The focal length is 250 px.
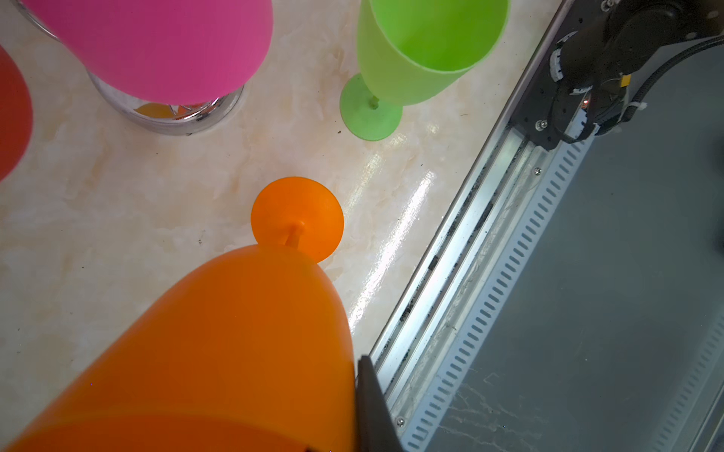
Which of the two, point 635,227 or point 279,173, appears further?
point 635,227

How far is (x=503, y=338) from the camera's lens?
34.2cm

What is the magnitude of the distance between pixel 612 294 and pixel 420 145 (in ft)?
1.147

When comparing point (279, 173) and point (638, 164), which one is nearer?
point (279, 173)

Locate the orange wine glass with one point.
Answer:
(242, 344)

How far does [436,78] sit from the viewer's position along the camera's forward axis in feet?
0.481

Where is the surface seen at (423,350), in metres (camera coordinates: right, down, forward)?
(0.092, 0.150, 0.327)

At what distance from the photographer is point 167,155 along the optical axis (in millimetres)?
271

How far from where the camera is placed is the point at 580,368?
36.3cm

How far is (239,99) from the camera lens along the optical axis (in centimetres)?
27.8

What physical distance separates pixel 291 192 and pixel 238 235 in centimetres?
12.9

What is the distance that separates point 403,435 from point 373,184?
305 millimetres

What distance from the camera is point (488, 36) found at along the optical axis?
150 millimetres

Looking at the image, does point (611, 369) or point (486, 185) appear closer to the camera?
point (486, 185)

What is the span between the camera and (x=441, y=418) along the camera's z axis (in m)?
0.334

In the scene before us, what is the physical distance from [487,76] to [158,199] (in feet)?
1.352

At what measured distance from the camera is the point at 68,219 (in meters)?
0.260

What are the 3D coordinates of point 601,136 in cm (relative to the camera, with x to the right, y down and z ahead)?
(34.3, -11.5, 34.7)
